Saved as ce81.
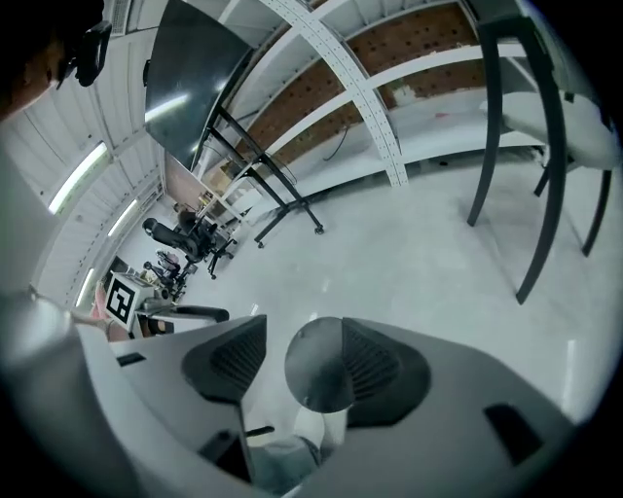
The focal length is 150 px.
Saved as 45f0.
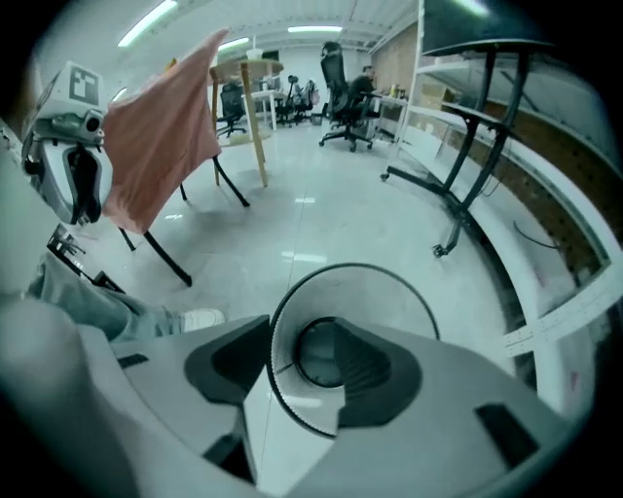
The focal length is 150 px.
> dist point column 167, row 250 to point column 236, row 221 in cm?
39.6
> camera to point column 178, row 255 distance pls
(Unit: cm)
58.0
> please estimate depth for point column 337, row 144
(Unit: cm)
164.7
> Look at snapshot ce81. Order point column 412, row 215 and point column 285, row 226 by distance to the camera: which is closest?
point column 412, row 215
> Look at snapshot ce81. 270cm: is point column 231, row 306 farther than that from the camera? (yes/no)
no
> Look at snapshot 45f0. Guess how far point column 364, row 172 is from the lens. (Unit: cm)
107.1
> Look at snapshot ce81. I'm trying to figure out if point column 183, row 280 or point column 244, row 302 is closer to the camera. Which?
point column 244, row 302
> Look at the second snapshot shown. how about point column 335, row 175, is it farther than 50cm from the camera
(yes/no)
yes
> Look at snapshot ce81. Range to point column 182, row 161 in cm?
105.2
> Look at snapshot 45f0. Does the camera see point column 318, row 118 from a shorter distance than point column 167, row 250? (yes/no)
no
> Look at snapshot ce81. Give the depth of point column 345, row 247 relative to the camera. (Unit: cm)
76.3
